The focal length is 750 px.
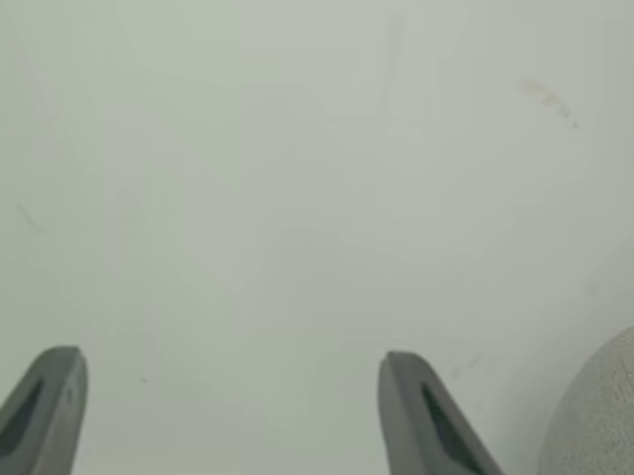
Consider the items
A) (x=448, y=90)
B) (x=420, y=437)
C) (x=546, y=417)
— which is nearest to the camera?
(x=420, y=437)

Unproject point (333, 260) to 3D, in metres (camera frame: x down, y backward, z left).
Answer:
(0.019, -0.622, -0.011)

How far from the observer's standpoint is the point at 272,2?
0.552 meters

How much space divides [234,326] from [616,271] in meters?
0.312

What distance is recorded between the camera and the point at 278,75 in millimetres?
571

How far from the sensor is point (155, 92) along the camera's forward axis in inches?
23.04

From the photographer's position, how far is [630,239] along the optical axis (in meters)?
0.590

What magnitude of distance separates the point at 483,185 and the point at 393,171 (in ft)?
0.223

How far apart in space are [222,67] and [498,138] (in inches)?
8.28

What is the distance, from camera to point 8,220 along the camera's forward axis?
2.097ft

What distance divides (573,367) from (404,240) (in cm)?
18.1

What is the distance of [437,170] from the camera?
585 millimetres

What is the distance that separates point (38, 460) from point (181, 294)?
57.4cm

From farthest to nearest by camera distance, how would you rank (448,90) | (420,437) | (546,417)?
(546,417) → (448,90) → (420,437)

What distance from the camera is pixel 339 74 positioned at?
56.6cm

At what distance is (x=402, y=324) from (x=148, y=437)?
28.1 centimetres

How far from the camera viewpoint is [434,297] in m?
0.625

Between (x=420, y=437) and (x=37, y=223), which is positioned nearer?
(x=420, y=437)

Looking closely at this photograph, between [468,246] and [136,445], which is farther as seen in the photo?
[136,445]

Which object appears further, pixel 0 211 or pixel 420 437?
pixel 0 211

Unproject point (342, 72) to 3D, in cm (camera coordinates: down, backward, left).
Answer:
(-12.0, -56.6, -1.6)

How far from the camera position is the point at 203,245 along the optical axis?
2.065 feet

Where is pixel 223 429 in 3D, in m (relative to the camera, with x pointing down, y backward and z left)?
(0.185, -0.702, 0.092)
